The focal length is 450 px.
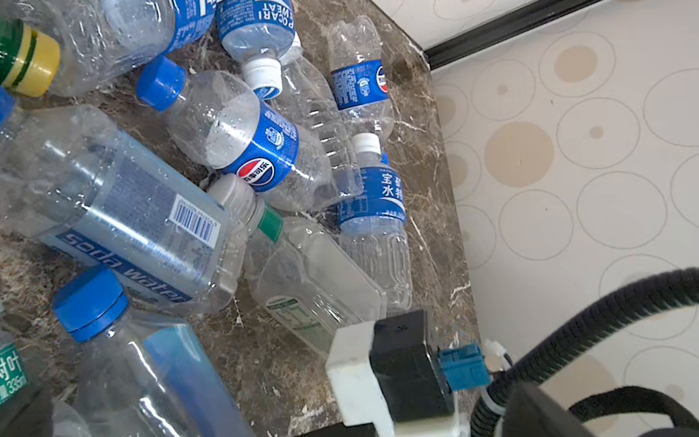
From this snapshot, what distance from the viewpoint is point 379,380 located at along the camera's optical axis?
19.1 centimetres

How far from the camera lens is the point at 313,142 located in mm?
345

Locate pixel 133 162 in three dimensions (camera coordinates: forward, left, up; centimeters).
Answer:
(20.5, 10.6, 2.5)

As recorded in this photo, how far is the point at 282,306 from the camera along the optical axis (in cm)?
32.4

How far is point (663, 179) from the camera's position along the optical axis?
69.9 centimetres

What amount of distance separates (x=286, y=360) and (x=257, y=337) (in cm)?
3.5

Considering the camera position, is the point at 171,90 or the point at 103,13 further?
the point at 171,90

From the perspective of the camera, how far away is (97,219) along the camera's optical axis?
188mm

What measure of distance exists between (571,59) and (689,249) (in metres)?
0.300

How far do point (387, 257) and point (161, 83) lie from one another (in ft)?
0.807

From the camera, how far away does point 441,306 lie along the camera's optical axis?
63.3 cm

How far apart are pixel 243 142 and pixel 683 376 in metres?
0.658

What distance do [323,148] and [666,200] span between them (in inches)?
21.95

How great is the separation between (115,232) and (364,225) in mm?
259

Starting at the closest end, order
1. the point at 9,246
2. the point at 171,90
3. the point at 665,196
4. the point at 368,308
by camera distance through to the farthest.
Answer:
1. the point at 9,246
2. the point at 171,90
3. the point at 368,308
4. the point at 665,196

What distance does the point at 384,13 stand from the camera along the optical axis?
2.452ft

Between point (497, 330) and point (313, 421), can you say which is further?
point (497, 330)

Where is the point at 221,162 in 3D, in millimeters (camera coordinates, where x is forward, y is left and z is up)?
(291, 87, 35)

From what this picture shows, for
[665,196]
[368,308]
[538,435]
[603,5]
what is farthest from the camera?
[603,5]

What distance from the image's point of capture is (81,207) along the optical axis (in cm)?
18.3

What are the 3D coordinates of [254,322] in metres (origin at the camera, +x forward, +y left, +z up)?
(0.338, 0.073, -0.070)

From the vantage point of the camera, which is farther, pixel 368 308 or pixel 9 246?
pixel 368 308

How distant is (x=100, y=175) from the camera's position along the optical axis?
7.48 inches
